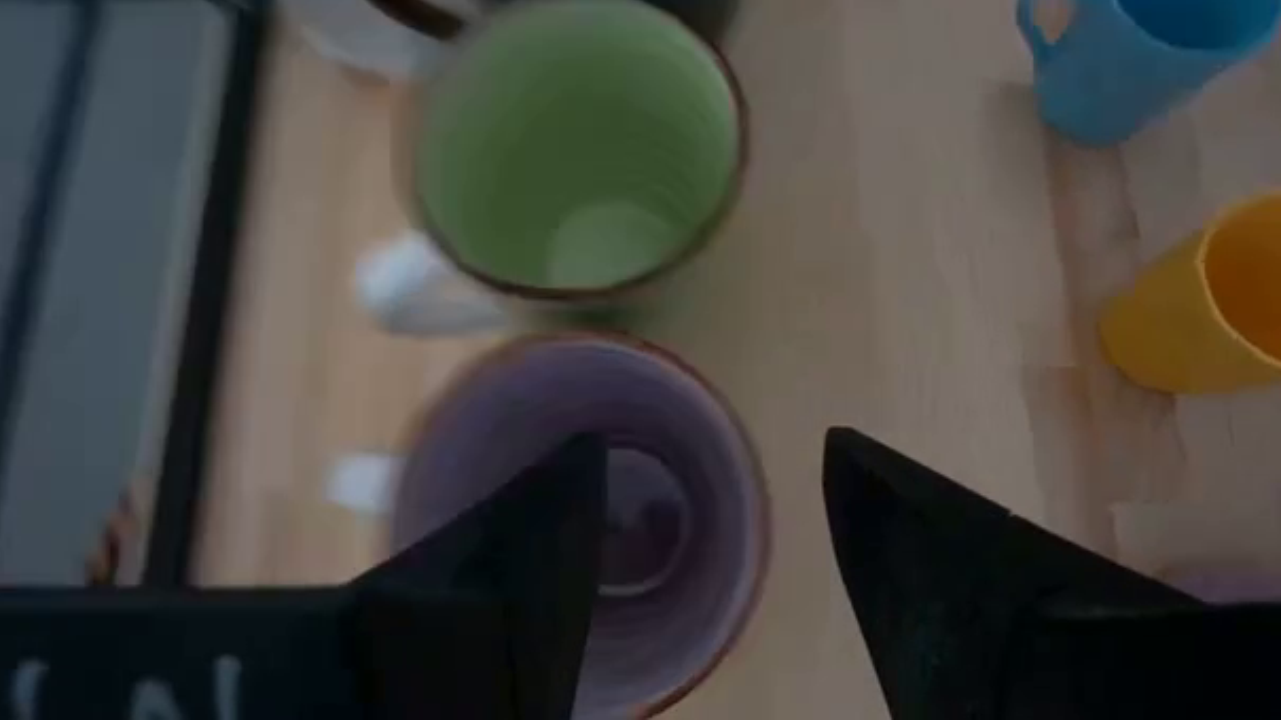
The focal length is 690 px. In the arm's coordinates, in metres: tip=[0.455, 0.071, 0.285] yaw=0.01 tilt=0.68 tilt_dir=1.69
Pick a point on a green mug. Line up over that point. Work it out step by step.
Green mug: at (568, 155)
Where the gripper would land: (729, 544)
Error right in the picture ≈ -0.051 m
Error up in the picture ≈ 0.117 m
Picture right, in the arm's axes = (cos(yaw), sin(yaw)) = (cos(0.01), sin(0.01)) = (1.000, 0.010)
Picture up, in the arm's axes = (-sin(yaw), cos(yaw)) = (-0.010, 1.000)
Move = error right × picture right + error up × picture up = -0.051 × (1.000, 0.010) + 0.117 × (-0.010, 1.000) = (-0.052, 0.116) m
Goal = tip + move = (0.455, 0.071) + (-0.052, 0.116) = (0.403, 0.187) m
Distance to move = √((-0.052)² + 0.116²) = 0.127 m
Lined up to begin with (within 0.02 m)? 0.127 ≥ 0.02, so no
